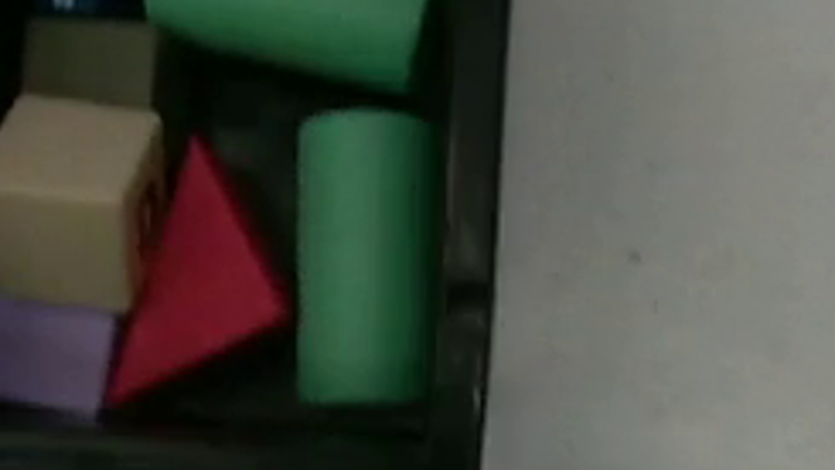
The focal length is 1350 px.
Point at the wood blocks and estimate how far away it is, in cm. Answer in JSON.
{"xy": [366, 253], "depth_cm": 26.5}
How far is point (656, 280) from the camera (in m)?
0.294
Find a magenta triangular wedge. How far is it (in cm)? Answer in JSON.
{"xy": [189, 294], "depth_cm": 27.3}
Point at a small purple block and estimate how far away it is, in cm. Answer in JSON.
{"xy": [42, 355], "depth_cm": 27.0}
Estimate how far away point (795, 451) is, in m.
0.290
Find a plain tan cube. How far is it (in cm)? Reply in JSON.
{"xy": [69, 199], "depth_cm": 25.2}
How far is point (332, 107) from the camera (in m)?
0.292
